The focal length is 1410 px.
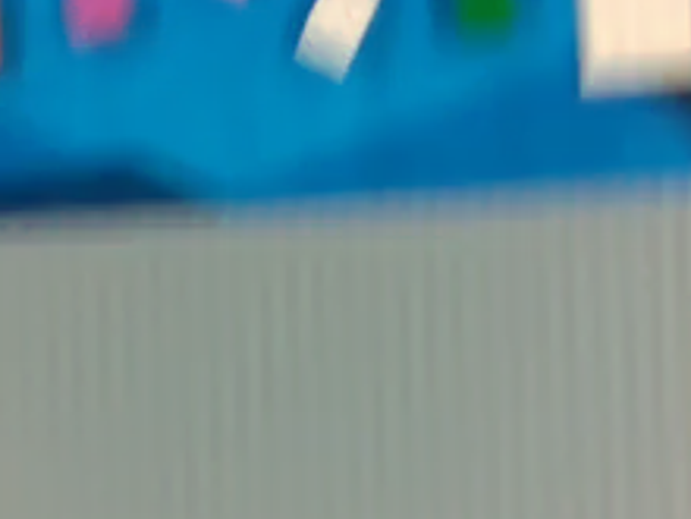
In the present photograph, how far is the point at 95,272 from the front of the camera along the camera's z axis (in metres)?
0.420

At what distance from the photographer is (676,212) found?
0.421m

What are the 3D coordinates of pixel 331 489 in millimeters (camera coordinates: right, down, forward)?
(-4, 68, 416)

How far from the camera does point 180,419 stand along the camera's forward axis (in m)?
0.418

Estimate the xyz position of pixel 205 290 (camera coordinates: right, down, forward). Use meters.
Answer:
(-0.042, 0.009, 0.420)

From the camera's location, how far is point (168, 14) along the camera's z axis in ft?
1.394

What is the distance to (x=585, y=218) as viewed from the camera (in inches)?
16.58

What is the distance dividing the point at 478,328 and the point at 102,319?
112mm

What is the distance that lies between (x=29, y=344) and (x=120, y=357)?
28 millimetres

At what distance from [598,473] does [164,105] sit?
0.167 metres

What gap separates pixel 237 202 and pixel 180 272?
1.05 inches

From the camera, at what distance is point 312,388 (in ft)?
1.372

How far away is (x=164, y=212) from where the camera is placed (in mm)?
421

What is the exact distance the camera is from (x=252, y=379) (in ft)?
1.372

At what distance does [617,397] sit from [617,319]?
0.075 ft

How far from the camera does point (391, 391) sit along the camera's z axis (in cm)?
41.8

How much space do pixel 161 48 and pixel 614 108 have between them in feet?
0.443

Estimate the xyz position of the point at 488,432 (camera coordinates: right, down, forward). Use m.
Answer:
(0.042, 0.051, 0.418)
